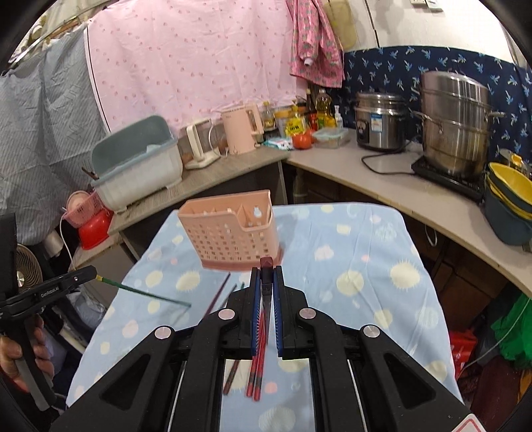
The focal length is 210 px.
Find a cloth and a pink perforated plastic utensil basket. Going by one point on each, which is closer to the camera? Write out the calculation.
Cloth: at (315, 54), depth ≈ 83.5 cm
Pink perforated plastic utensil basket: at (231, 230), depth ≈ 37.5 cm
Comparison: 37.5 < 83.5
Closer: pink perforated plastic utensil basket
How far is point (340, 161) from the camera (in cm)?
75.0
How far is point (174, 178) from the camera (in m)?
0.78
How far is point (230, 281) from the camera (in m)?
0.41
